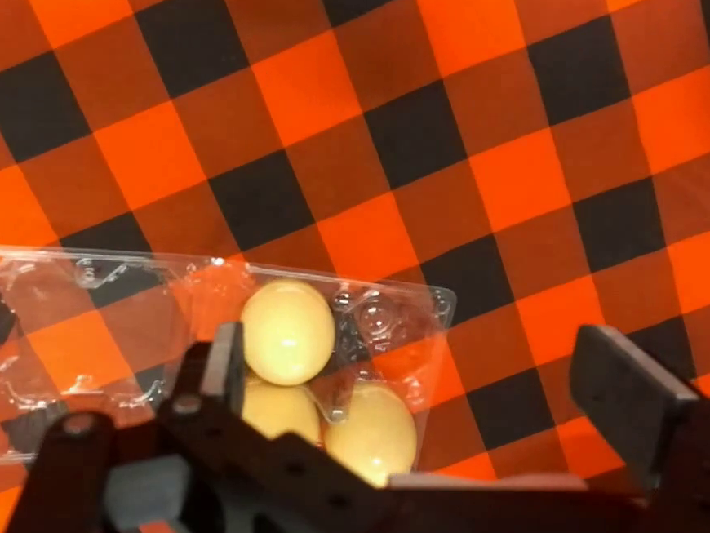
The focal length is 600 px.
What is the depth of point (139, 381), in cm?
31.8
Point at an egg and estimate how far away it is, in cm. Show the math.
Pixel: (286, 314)
Opposite edges: (283, 279), (294, 384)
Size in the image = sqrt((294 - 283)**2 + (384 - 279)**2) = 106 px
True size ~ 4.8 cm
Depth = focal length * true size / size in the image = 600 * 4.8 / 106 = 27.2 cm
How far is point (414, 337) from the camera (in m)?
0.314
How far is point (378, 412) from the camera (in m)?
0.278
